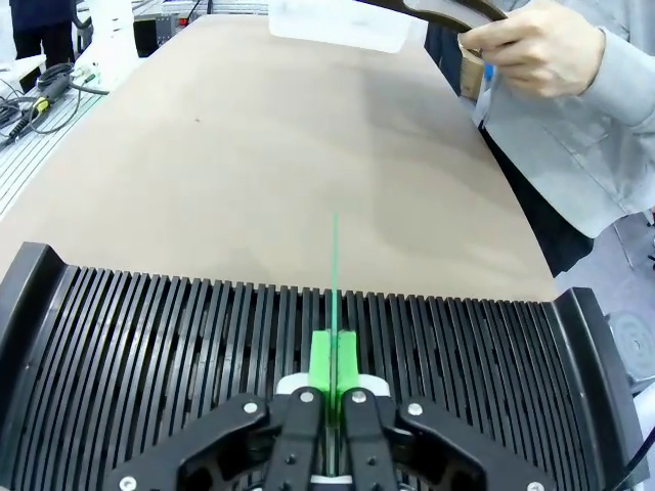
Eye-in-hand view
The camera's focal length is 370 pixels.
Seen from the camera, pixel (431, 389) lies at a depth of 22.2 cm.
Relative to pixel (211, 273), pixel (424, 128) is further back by 21.3 cm.
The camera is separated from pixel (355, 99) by 52.0 cm.
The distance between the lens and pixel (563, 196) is 41.7 cm.
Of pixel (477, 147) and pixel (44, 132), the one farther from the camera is pixel (44, 132).
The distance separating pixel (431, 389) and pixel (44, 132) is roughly 88.0 cm.
